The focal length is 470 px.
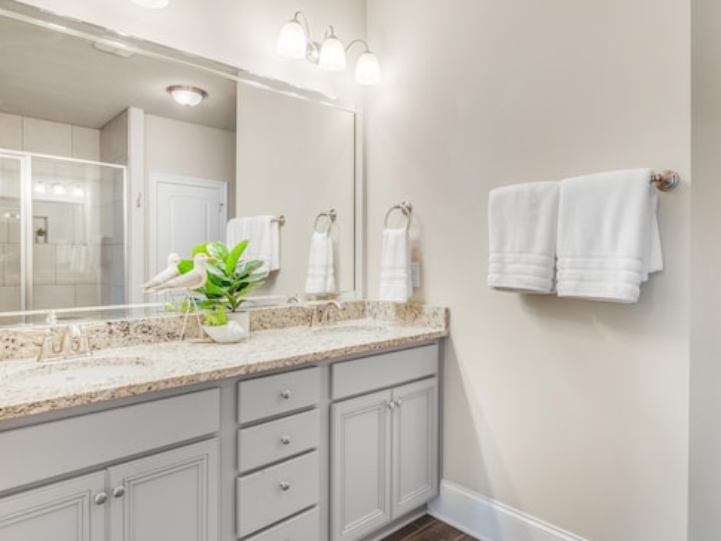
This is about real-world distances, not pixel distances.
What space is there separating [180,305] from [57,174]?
2.02 feet

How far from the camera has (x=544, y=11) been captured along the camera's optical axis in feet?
5.82

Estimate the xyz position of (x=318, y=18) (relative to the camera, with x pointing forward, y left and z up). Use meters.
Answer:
(2.32, 0.20, 1.25)

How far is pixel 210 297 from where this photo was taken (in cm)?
190

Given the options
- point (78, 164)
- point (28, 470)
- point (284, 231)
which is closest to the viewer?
point (28, 470)

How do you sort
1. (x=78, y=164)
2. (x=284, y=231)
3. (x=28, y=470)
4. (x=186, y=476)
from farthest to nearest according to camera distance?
(x=284, y=231) > (x=78, y=164) > (x=186, y=476) > (x=28, y=470)

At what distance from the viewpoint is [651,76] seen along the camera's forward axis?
1.51m

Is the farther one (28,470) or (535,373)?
(535,373)

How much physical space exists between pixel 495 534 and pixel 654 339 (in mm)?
1057

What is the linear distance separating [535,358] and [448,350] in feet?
1.42

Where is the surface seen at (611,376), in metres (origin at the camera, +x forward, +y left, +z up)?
(1.63, -0.88, -0.37)

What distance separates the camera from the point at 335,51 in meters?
2.23

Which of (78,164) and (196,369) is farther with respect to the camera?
(78,164)

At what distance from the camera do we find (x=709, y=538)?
1.49 m

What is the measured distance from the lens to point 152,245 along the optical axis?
1.84 meters

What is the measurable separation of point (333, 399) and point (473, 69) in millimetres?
1490

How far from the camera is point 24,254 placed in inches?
61.9

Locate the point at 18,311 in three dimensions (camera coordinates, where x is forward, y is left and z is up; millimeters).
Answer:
(1574, 1101, -131)

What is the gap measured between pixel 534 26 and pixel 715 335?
1297 mm

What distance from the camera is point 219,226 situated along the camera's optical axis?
6.64 feet

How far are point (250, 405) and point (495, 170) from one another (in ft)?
4.31

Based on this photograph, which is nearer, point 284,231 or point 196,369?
point 196,369

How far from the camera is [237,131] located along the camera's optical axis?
2.09 m
